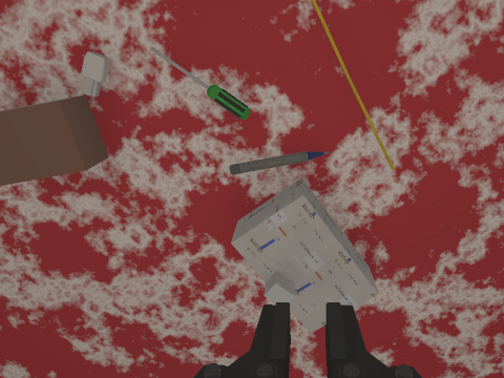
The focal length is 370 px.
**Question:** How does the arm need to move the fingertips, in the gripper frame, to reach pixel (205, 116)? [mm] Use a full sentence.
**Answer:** To land the fingertips on pixel (205, 116), translate the gripper 97 millimetres to the left, 32 millimetres up and 239 millimetres forward.

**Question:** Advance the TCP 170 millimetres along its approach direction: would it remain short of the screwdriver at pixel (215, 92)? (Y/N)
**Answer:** Y

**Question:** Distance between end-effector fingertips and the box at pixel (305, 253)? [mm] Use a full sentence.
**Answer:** The distance from the fingertips to the box at pixel (305, 253) is 210 millimetres.

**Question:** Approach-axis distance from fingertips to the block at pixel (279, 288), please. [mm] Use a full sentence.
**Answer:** Along where the gripper points, the separation between its tips and the block at pixel (279, 288) is 168 millimetres.

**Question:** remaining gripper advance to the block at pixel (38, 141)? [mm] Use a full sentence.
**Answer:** The fingertips would draw even with the block at pixel (38, 141) after a forward move of 192 millimetres.

